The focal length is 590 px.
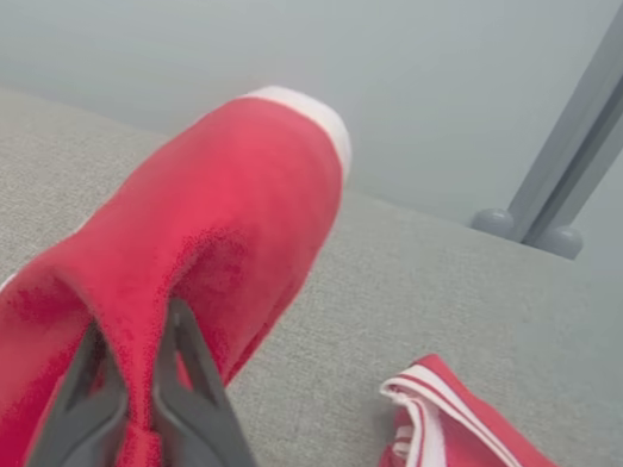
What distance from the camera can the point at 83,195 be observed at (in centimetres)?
34.4

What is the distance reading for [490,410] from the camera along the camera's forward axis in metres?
0.266

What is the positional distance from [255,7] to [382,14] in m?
0.131

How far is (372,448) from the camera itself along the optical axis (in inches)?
9.80

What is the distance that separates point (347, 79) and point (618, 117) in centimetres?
25.3

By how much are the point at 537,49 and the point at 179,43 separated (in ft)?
1.196

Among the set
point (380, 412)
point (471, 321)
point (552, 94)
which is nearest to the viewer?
point (380, 412)

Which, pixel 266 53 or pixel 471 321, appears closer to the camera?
pixel 471 321

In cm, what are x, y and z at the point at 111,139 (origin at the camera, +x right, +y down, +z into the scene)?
(-14.4, -7.0, 41.6)

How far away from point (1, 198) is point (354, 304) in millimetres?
213

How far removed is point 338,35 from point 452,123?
0.150 metres

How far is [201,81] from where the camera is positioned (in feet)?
2.327

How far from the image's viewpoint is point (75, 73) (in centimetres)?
73.4

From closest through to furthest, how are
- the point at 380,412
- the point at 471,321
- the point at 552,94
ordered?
the point at 380,412 → the point at 471,321 → the point at 552,94

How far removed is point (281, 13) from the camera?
658mm

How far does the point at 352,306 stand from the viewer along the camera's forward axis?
32.0cm

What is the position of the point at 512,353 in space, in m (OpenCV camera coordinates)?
(0.096, 0.060, 0.327)

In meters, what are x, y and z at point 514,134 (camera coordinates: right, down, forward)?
(0.196, -0.100, 0.683)

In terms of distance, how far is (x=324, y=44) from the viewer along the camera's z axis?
66.7 centimetres

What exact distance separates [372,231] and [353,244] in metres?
0.024

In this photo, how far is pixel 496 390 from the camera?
30.0 centimetres

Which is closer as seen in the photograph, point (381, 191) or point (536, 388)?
point (536, 388)
